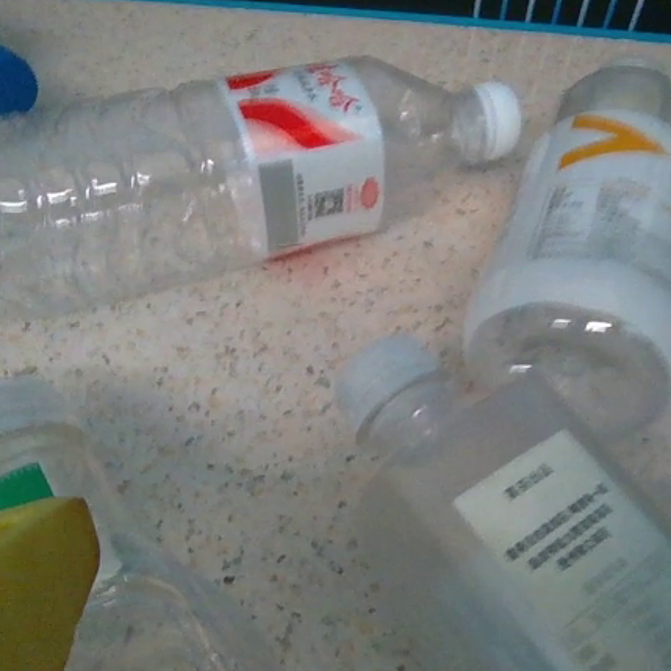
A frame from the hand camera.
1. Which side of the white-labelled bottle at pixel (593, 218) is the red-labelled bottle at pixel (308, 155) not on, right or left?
Right
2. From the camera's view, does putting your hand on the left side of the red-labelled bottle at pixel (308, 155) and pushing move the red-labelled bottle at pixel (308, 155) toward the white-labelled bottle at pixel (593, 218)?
Yes
